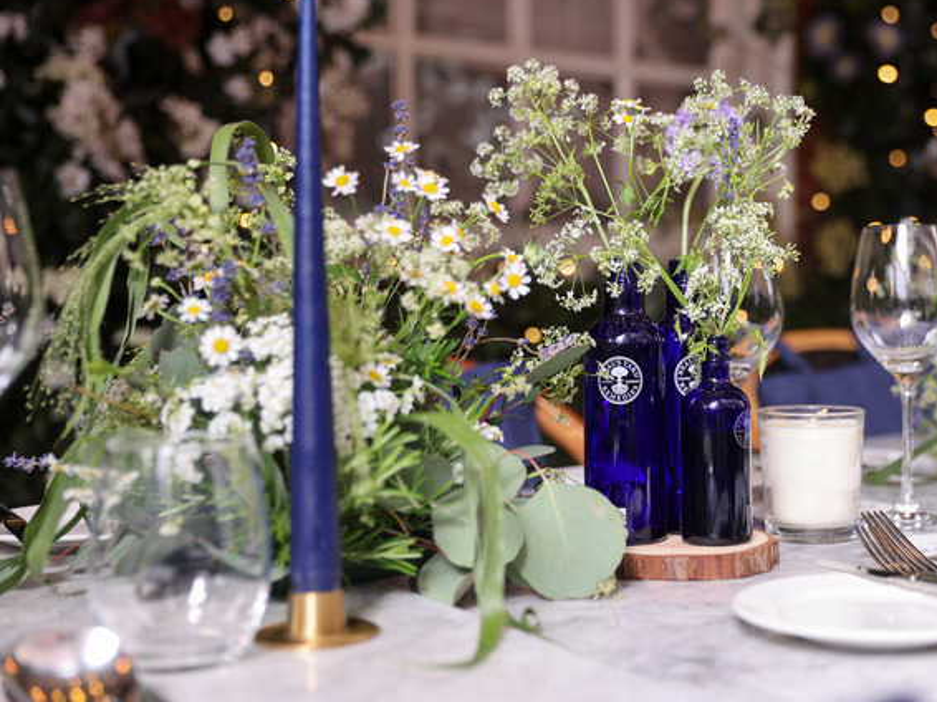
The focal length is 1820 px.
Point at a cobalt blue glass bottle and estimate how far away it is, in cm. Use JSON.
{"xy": [626, 413], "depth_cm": 118.0}
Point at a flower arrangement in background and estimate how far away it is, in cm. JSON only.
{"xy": [378, 366], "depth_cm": 106.2}
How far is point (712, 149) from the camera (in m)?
1.179
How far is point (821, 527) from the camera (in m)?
1.251
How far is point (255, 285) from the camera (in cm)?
109.5
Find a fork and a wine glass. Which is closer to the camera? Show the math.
Fork: pixel (917, 565), depth ~ 112.8 cm
Wine glass: pixel (903, 322), depth ~ 136.1 cm
Depths: 112.8 < 136.1
Answer: fork
